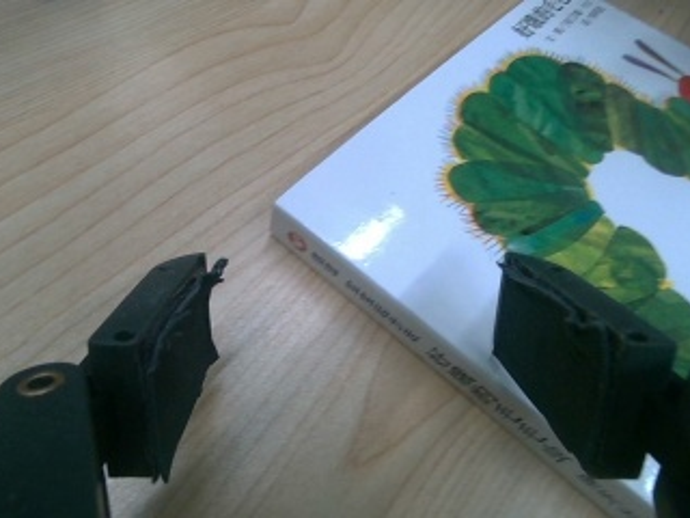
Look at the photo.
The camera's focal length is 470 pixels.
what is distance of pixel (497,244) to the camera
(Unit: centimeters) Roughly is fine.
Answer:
About 13 centimetres from the camera.
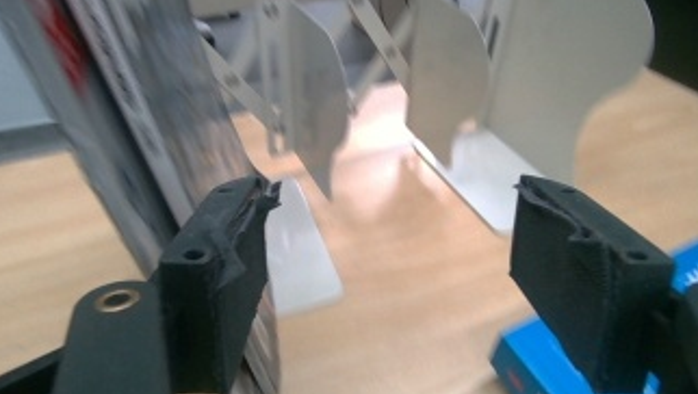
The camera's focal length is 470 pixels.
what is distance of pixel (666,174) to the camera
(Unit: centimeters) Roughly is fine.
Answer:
About 44 centimetres from the camera.
